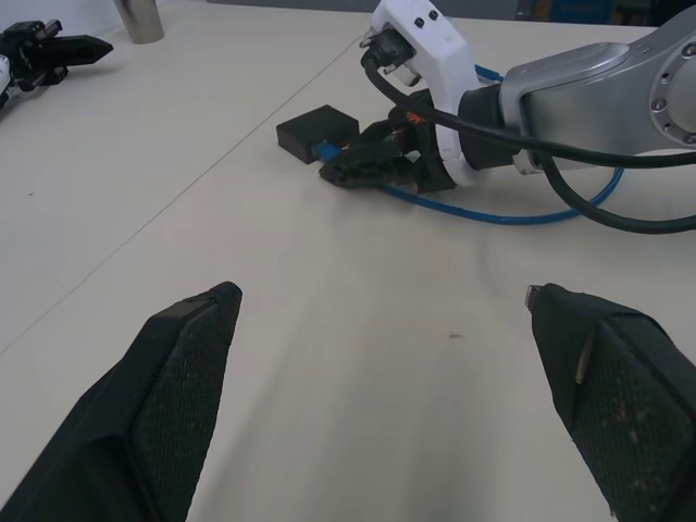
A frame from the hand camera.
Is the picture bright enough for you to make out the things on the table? Yes, it's well lit
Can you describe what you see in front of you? I'm looking across a pale tabletop, with my two dark gripper fingers at the lower edges of the view. Ahead, a white and gray robot arm with black and blue cables has its gripper beside a small black block. At the upper left there is another black gripper and a metallic object.
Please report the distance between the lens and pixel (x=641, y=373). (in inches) ~2.5 inches
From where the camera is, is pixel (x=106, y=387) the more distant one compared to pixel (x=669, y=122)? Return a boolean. false
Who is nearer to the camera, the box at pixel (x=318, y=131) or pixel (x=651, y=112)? pixel (x=651, y=112)
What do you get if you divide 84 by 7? 12
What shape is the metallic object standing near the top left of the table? Roughly cylindrical
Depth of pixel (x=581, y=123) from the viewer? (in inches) ~8.1 inches
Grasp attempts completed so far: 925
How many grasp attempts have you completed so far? I have completed 925 grasp attempts so far.
